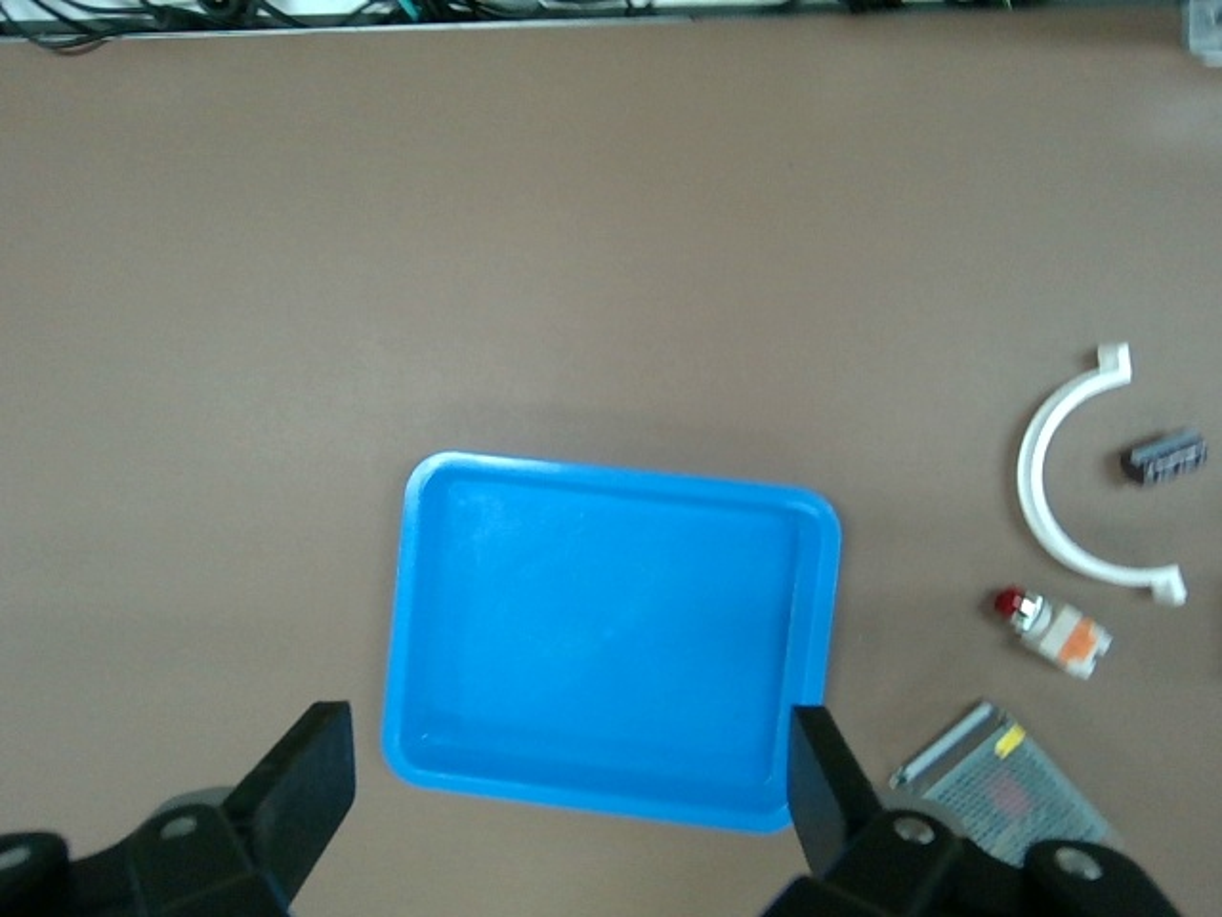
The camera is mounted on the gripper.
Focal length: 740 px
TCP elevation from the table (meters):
0.428
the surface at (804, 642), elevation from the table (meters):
0.022
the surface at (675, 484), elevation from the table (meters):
0.030
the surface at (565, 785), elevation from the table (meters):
0.022
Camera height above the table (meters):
0.591
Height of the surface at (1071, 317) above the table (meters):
0.000
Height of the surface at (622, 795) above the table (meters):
0.023
